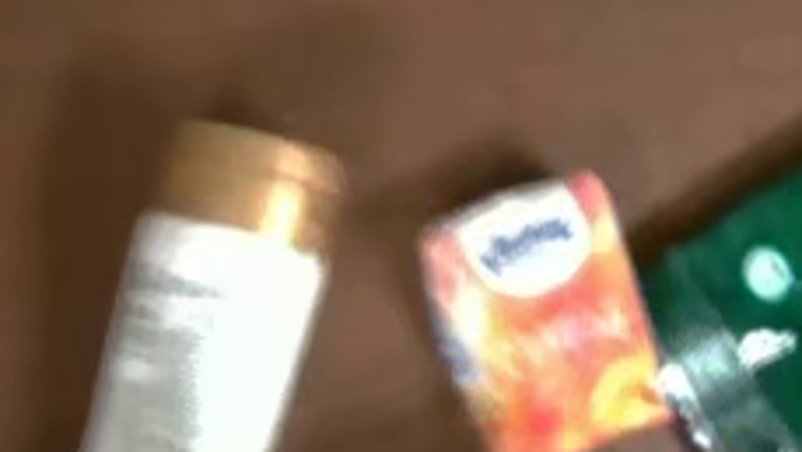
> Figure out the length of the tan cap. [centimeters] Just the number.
4.4
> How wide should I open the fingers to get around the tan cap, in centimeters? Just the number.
2.4
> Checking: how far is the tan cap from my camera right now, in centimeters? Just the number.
29.2
